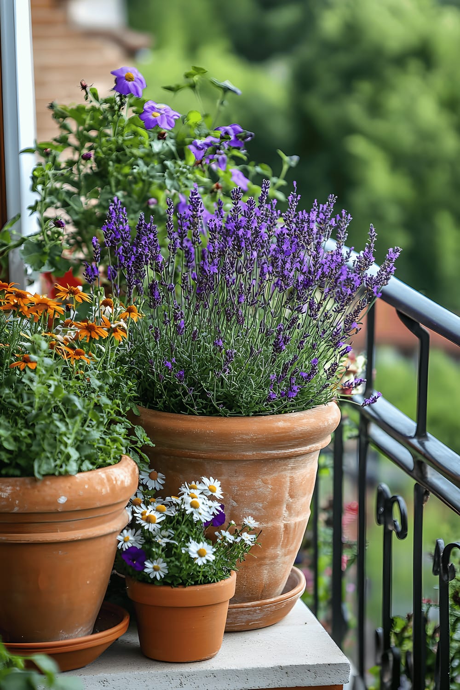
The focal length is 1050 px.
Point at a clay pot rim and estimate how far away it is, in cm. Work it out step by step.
Position in the image: (236, 416)
Edges: (133, 416), (337, 407)
Size in the image = sqrt((337 - 133)^2 + (416 - 407)^2) = 204 px
Physical size: about 29.2 cm
Depth = focal length * physical size / size in the image = 1050 * 29.2 / 204 = 150.3 cm
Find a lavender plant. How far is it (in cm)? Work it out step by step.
Position in the image: (240, 305)
Edges: (88, 280), (378, 294)
Size in the image = sqrt((378 - 88)^2 + (294 - 280)^2) = 290 px
Physical size: about 42.4 cm
Depth = focal length * physical size / size in the image = 1050 * 42.4 / 290 = 153.5 cm
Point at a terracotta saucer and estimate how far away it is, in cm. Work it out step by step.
Position in the image: (266, 606)
Edges: (226, 630), (305, 583)
Size in the image = sqrt((305 - 226)^2 + (630 - 583)^2) = 92 px
Physical size: about 13.6 cm
Depth = focal length * physical size / size in the image = 1050 * 13.6 / 92 = 155.2 cm
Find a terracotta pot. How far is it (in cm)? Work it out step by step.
Position in the image: (250, 478)
Edges: (143, 408), (301, 543)
Size in the image = sqrt((301 - 143)^2 + (543 - 408)^2) = 208 px
Physical size: about 29.7 cm
Depth = focal length * physical size / size in the image = 1050 * 29.7 / 208 = 149.9 cm
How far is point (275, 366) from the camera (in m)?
1.520
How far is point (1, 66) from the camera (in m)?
1.926
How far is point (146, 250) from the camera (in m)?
1.519
